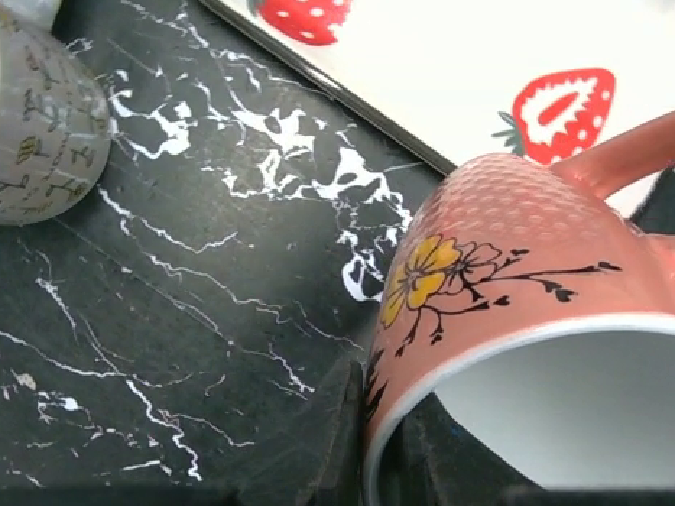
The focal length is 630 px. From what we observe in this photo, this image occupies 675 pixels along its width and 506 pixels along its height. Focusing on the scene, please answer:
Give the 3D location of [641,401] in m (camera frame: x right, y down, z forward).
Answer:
(0.074, 0.036, 0.145)

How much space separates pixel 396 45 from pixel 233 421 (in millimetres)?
198

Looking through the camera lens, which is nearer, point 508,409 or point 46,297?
point 508,409

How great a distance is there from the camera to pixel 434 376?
0.329 feet

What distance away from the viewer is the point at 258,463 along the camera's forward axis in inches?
3.32

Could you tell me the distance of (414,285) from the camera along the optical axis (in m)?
0.129

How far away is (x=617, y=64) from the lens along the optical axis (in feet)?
1.021

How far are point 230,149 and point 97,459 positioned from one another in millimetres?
161

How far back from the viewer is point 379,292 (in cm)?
31.0

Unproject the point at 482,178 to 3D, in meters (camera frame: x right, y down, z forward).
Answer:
(0.038, -0.019, 0.161)

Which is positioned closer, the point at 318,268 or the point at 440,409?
the point at 440,409

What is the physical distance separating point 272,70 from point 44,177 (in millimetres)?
115

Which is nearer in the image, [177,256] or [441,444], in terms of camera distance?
[441,444]

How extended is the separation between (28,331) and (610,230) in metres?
0.271

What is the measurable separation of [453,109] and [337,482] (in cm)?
25.5

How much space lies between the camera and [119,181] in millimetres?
301

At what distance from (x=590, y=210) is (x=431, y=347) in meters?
0.049

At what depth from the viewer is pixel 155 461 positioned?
0.999 feet

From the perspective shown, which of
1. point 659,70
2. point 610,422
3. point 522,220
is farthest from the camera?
point 659,70

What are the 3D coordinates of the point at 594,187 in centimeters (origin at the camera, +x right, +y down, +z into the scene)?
(6.2, -1.6, 14.8)

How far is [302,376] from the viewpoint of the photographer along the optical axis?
1.012 ft

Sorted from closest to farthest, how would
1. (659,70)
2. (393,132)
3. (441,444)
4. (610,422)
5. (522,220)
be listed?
(441,444) → (522,220) → (610,422) → (393,132) → (659,70)

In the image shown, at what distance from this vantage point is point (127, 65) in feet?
0.984
